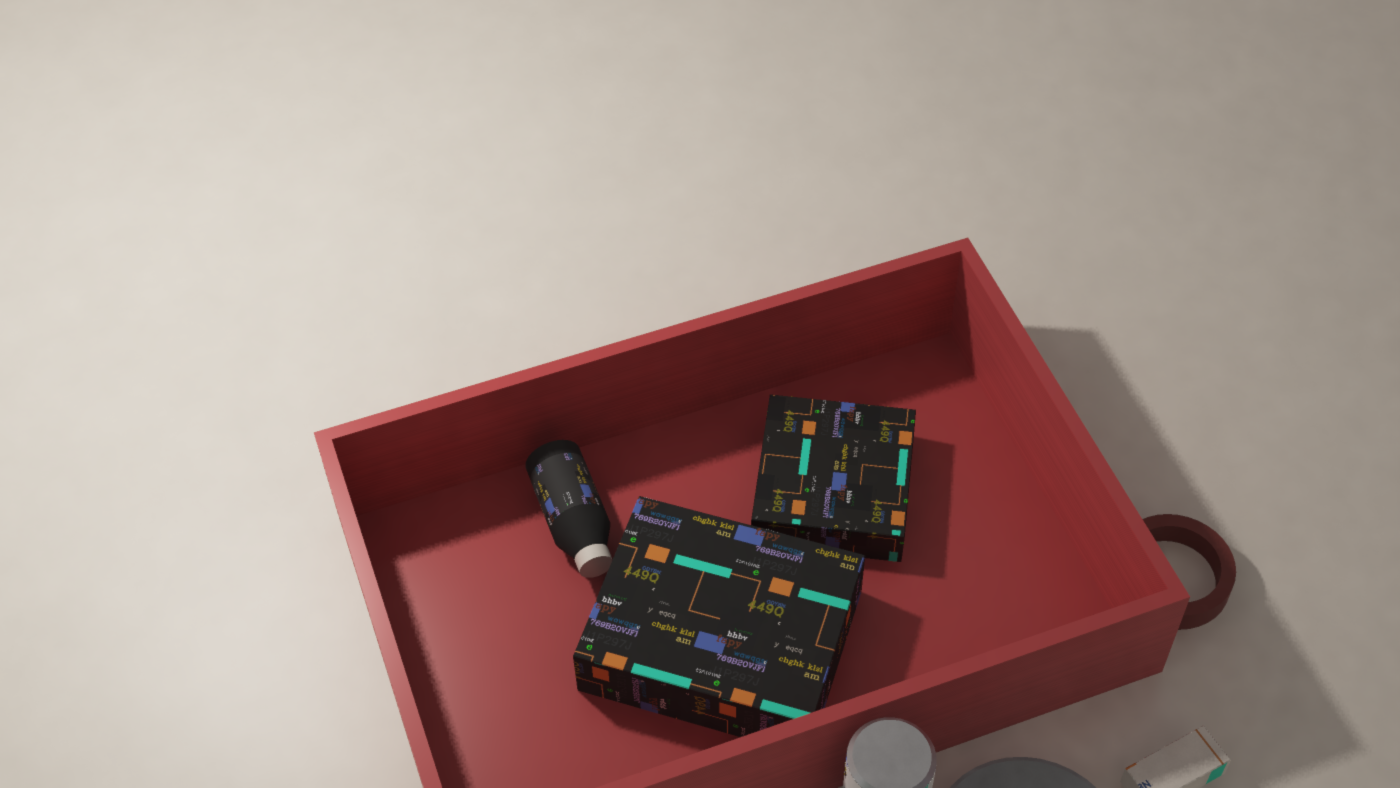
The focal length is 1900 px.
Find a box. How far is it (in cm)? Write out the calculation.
Location: (718, 621)
Edge pixels: (601, 588), (840, 657)
Size in the image = sqrt((840 - 601)**2 + (657 - 588)**2) = 249 px
Real size ~ 20.2 cm
Depth = focal length * real size / size in the image = 1900 * 20.2 / 249 = 154.1 cm
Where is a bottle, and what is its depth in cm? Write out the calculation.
Location: (571, 505)
Edge pixels: (546, 443), (599, 574)
Size in the image = sqrt((599 - 546)**2 + (574 - 443)**2) = 141 px
Real size ~ 12.7 cm
Depth = focal length * real size / size in the image = 1900 * 12.7 / 141 = 171.1 cm
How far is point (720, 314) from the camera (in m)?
1.651
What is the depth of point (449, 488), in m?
1.686
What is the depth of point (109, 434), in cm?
173.0
